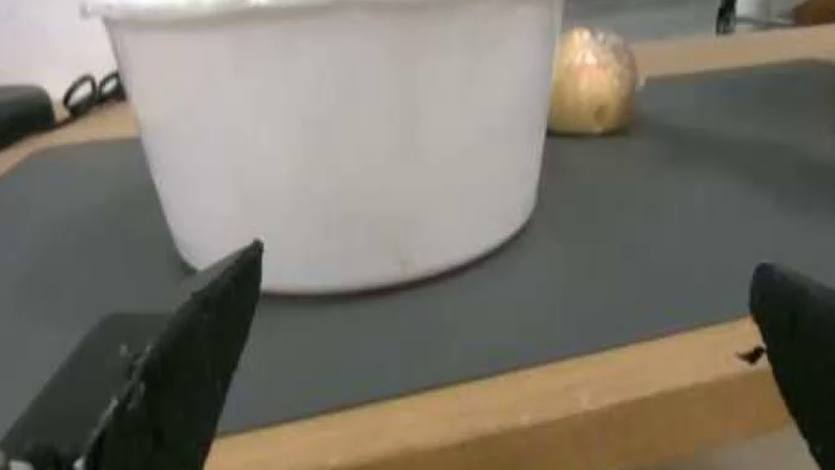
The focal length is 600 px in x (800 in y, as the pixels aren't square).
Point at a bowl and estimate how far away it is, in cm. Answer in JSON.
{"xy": [343, 127], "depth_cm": 21.3}
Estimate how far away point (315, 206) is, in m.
0.23
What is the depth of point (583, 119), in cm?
41.9
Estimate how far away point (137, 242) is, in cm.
30.7
